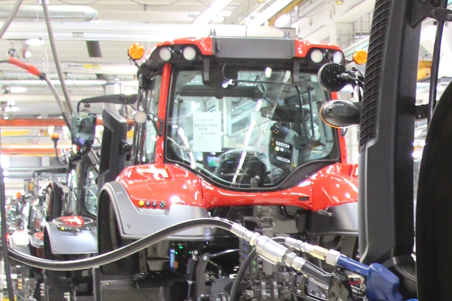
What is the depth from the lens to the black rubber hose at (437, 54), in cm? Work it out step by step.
Edge pixels: (442, 0), (427, 123)
True size across the line of sight ≈ 36.3 cm
Apparent size = √((442 - 427)² + (123 - 0)²) = 124 px
Focal length ≈ 810 px
Depth = focal length · true size / apparent size = 810 · 36.3 / 124 = 237.1 cm
